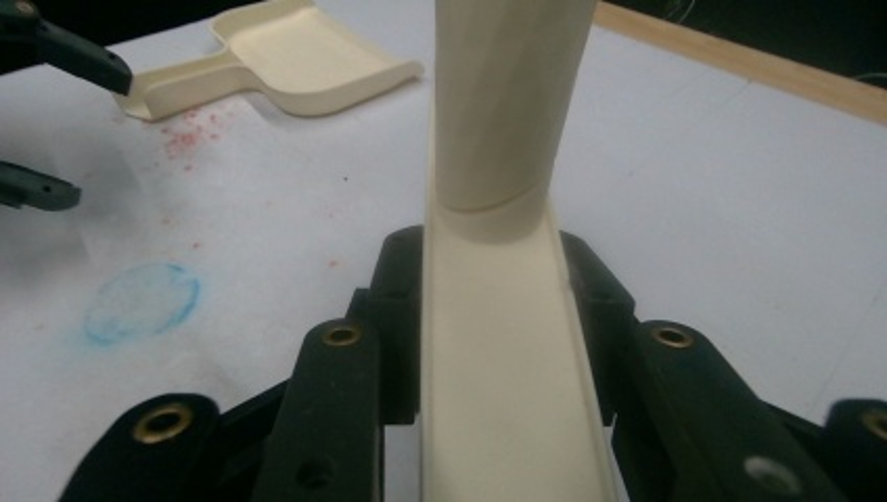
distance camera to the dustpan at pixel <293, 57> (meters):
0.359
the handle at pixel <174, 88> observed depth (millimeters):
299
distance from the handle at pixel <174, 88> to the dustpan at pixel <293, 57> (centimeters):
9.7
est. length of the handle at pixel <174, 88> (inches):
3.4
